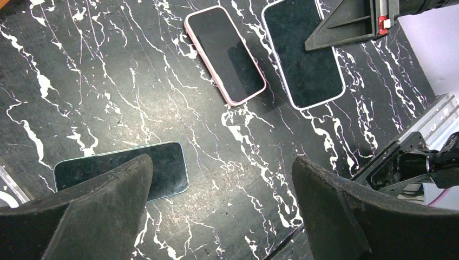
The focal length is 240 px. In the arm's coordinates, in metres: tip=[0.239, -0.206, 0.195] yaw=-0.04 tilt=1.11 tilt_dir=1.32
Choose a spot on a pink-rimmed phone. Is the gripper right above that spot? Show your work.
Pink-rimmed phone: pixel (230, 62)
Spot straight below the gripper: (172, 168)
Gap right in the image ≈ 0.078 m
Gap up in the image ≈ 0.160 m
Image right, in the arm's axes = (cos(yaw), sin(yaw)) = (cos(-0.04), sin(-0.04)) = (0.999, -0.040)
Image up, in the arm's axes = (-sin(yaw), cos(yaw)) = (0.040, 0.999)
Move = gap right × image right + gap up × image up = 0.078 × (0.999, -0.040) + 0.160 × (0.040, 0.999) = (0.084, 0.157) m
Target = tip + move = (0.239, -0.206) + (0.084, 0.157) = (0.323, -0.049) m
Distance to move = √(0.084² + 0.157²) = 0.178 m
Lined up (within 0.02 m)? 0.178 ≥ 0.02, so no
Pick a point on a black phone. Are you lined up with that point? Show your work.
Black phone: pixel (75, 170)
Spot straight below the gripper: (172, 168)
Gap right in the image ≈ -0.110 m
Gap up in the image ≈ -0.003 m
Image right, in the arm's axes = (cos(yaw), sin(yaw)) = (cos(-0.04), sin(-0.04)) = (0.999, -0.040)
Image up, in the arm's axes = (-sin(yaw), cos(yaw)) = (0.040, 0.999)
Move = gap right × image right + gap up × image up = -0.110 × (0.999, -0.040) + (-0.003) × (0.040, 0.999) = (-0.110, 0.001) m
Target = tip + move = (0.239, -0.206) + (-0.110, 0.001) = (0.129, -0.205) m
Distance to move = √((-0.110)² + 0.001²) = 0.110 m
Lined up (within 0.02 m)? 0.110 ≥ 0.02, so no
